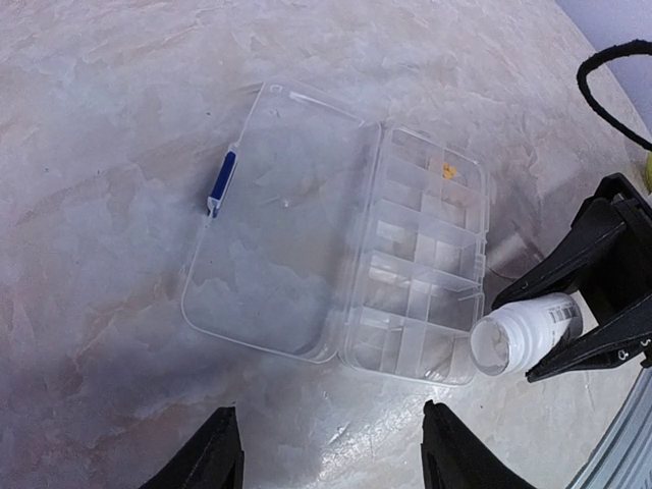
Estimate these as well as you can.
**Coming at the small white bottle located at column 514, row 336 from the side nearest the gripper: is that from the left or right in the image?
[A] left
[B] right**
A

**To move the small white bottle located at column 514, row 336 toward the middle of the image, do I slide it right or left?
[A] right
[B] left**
B

